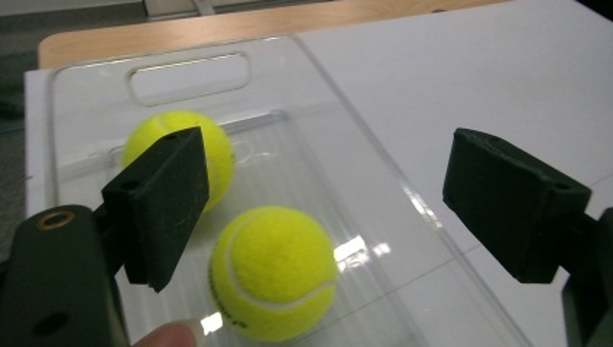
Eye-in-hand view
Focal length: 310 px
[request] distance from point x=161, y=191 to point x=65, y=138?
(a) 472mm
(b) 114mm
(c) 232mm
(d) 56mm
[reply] (c)
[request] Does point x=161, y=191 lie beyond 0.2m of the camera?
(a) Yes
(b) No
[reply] (b)
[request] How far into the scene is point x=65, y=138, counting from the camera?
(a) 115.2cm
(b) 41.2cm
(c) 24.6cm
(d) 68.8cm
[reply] (c)
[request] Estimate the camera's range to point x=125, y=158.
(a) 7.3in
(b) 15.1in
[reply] (a)
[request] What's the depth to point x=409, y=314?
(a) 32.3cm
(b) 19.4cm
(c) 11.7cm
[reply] (b)
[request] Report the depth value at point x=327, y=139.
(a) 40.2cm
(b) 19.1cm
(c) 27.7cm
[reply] (c)
